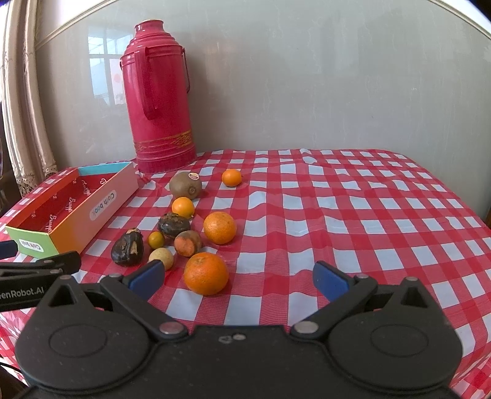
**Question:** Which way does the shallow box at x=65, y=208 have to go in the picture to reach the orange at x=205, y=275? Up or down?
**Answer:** down

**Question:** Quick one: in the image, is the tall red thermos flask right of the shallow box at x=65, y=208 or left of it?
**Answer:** right

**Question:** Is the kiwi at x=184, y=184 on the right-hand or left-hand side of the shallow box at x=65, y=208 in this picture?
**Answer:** right

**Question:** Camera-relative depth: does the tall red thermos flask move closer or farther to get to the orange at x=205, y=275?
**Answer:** closer

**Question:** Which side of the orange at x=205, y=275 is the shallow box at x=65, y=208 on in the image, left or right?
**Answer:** left

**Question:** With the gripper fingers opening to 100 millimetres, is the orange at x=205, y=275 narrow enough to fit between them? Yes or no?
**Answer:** yes

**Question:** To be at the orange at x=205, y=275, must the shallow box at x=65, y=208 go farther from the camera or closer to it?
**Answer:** closer

